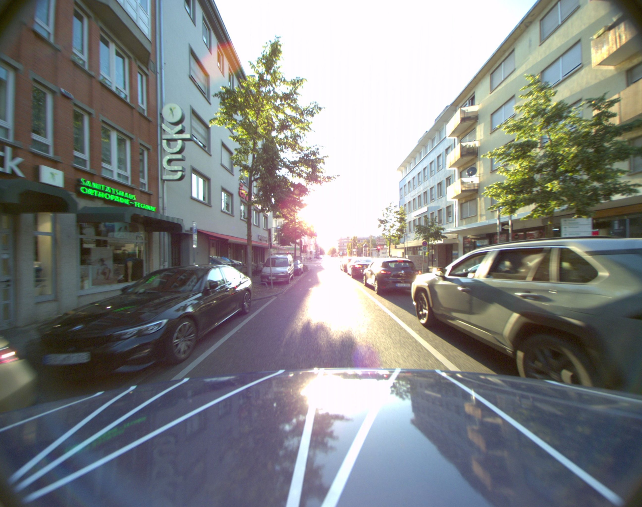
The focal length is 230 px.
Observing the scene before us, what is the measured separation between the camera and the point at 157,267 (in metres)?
9.02

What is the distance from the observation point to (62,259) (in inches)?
227

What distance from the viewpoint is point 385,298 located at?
849 centimetres

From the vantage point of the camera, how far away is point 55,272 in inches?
224

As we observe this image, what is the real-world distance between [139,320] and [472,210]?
932 inches

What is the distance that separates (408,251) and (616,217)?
26528 mm

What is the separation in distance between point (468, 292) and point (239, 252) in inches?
666

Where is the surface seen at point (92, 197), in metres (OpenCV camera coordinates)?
(-6.52, -1.66, 6.40)

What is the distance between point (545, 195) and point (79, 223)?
15.1 meters

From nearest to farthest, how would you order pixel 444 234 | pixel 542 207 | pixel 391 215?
pixel 542 207 → pixel 444 234 → pixel 391 215

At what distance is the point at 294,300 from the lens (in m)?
8.65

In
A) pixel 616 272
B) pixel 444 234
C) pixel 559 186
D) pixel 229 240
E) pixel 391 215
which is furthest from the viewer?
pixel 391 215

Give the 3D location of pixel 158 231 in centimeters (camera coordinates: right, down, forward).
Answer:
(-614, -93, 845)

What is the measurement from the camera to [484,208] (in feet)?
60.5

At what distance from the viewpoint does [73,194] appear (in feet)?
19.7

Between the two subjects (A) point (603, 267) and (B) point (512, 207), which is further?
(B) point (512, 207)

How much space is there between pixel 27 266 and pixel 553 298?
934 cm

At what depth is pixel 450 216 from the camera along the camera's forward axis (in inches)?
944

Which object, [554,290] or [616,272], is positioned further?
[554,290]

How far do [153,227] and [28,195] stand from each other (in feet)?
14.1

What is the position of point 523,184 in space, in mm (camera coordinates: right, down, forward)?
(8040, -2853, 8981)

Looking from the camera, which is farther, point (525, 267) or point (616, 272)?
point (525, 267)

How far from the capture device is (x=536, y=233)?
13.9 metres
